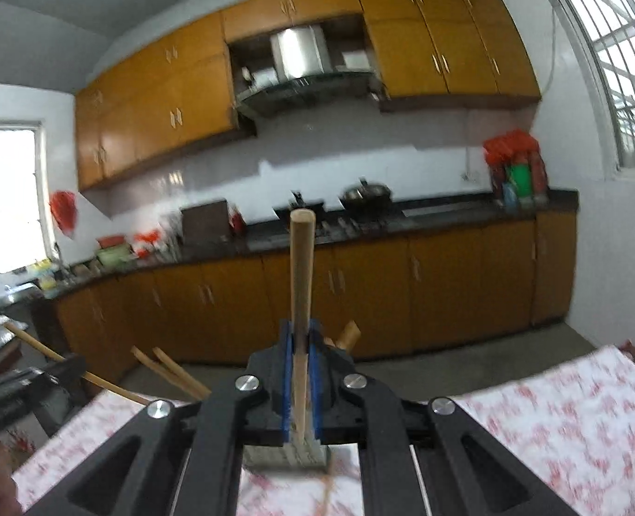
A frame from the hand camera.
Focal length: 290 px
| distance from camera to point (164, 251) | 194.1 centimeters |
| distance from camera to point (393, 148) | 177.7 centimeters |
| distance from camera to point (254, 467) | 32.6 centimeters |
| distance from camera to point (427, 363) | 143.4 centimeters |
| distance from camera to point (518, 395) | 36.4 centimeters |
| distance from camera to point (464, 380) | 121.7 centimeters |
